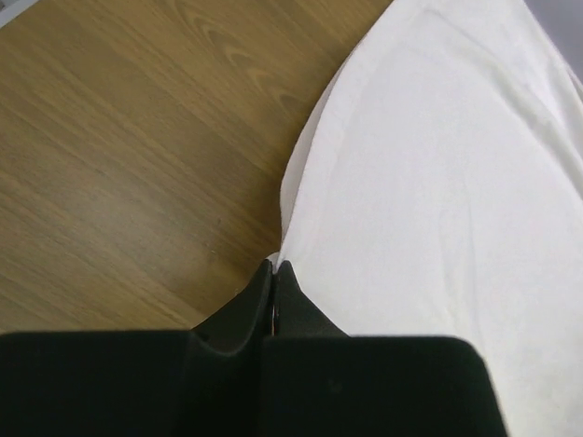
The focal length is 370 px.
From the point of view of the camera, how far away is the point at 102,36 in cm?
22.3

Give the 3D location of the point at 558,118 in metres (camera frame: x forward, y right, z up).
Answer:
(0.409, 0.301, 0.113)

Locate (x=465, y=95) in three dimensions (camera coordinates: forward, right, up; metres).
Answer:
(0.350, 0.168, 0.118)

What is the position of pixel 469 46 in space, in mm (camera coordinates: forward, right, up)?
(361, 177, 171)

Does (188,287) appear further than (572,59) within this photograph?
No

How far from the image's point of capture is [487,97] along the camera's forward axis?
364mm

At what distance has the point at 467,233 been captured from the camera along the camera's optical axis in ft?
1.072

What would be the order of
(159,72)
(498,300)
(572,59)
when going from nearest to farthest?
(159,72), (498,300), (572,59)

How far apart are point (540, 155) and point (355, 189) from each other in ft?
0.822

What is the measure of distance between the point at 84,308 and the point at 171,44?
0.174 meters

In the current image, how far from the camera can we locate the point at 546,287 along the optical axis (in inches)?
14.64

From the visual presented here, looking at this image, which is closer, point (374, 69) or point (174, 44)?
point (174, 44)

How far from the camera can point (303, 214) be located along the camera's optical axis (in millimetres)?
262

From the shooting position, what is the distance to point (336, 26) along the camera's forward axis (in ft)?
0.999

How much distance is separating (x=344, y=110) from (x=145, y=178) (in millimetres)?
160

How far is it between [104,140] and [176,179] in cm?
4.7

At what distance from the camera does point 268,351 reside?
3.2cm

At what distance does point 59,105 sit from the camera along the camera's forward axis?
20.8 cm

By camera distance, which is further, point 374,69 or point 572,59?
point 572,59

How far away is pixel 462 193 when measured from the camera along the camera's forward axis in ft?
1.083

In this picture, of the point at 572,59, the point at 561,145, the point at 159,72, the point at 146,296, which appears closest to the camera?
the point at 146,296

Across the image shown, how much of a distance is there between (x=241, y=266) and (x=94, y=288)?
86 mm

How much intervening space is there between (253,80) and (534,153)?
313mm
